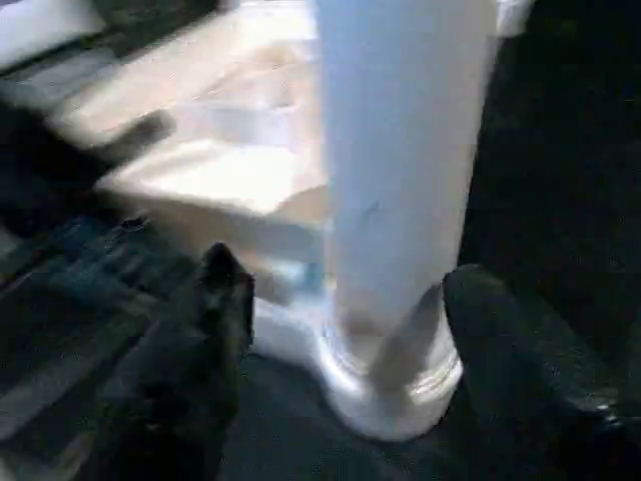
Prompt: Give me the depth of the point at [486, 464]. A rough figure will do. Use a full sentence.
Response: The estimated depth of the point at [486, 464] from the camera is 156 millimetres.

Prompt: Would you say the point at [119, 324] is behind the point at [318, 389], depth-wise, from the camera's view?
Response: Yes.

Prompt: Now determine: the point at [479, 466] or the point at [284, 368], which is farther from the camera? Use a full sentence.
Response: Comparing how far the point at [479, 466] and the point at [284, 368] are from the camera, the farther is the point at [284, 368].

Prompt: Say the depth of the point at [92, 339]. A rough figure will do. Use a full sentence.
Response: The camera sees the point at [92, 339] at a depth of 224 millimetres.

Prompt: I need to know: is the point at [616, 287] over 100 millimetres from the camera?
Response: Yes.

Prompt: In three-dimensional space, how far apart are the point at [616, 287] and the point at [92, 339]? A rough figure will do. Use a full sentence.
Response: The direct distance between the point at [616, 287] and the point at [92, 339] works out to 293 millimetres.

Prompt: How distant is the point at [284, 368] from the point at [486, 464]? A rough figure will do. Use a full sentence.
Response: The 3D distance between the point at [486, 464] and the point at [284, 368] comes to 97 millimetres.

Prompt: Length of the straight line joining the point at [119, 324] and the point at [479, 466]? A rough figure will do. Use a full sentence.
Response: Measured point to point, the point at [119, 324] and the point at [479, 466] are 199 millimetres apart.

